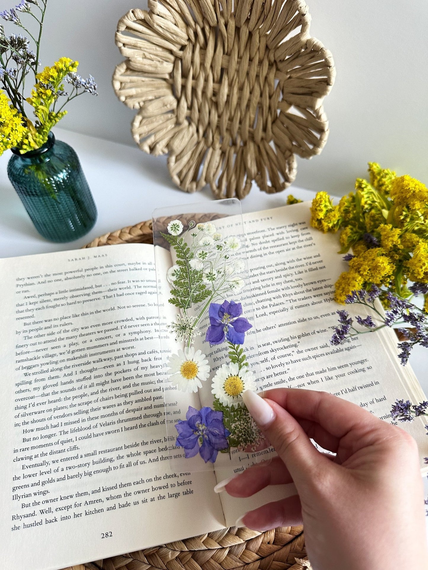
What's the depth of the teal glass vase at (53, 190) in this frame in m? -> Somewhere near 0.558 m.
width of the teal glass vase at (53, 190) in m? -> Looks like 0.064 m.
